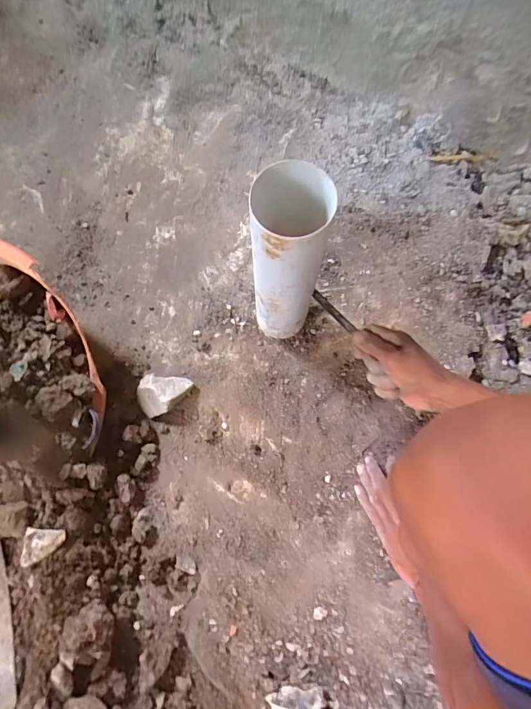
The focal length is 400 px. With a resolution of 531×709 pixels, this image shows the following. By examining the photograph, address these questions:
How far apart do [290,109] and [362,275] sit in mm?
416

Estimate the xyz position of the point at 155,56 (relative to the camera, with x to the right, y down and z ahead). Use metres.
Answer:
(-0.258, -0.695, 0.932)

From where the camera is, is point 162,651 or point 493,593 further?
point 162,651

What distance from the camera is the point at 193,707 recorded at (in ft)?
1.731

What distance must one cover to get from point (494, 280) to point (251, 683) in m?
0.743

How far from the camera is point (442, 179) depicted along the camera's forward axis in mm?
767

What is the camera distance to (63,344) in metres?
0.618

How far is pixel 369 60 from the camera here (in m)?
0.760

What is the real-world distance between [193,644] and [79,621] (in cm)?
15.8

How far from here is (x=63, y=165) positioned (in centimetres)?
84.3

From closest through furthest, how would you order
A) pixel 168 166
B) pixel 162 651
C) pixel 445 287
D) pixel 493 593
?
pixel 493 593
pixel 162 651
pixel 445 287
pixel 168 166

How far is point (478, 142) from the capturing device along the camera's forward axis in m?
0.782

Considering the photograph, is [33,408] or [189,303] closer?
[33,408]

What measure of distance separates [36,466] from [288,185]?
487mm

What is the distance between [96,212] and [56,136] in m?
0.232

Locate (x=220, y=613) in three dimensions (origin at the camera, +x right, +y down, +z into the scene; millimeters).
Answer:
(-63, 365, 561)

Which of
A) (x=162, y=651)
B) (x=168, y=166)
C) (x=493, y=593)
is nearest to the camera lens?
(x=493, y=593)

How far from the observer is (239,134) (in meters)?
0.842

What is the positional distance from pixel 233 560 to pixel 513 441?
0.509 metres

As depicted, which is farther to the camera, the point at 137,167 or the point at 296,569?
the point at 137,167

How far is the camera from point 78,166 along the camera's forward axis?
0.845 meters

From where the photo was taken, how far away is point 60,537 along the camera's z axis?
544mm

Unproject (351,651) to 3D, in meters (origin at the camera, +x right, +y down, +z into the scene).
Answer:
(0.116, 0.396, 0.532)
